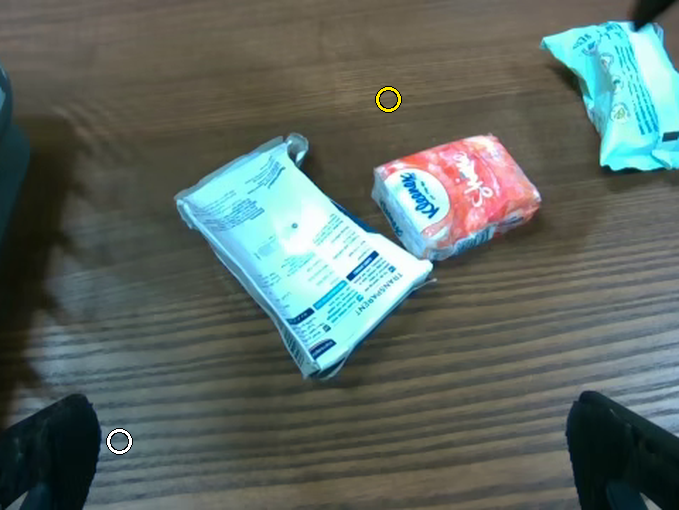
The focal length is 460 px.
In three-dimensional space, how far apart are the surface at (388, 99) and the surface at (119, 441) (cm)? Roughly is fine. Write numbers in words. Twenty-five centimetres.
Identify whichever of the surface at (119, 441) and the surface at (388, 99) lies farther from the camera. The surface at (388, 99).
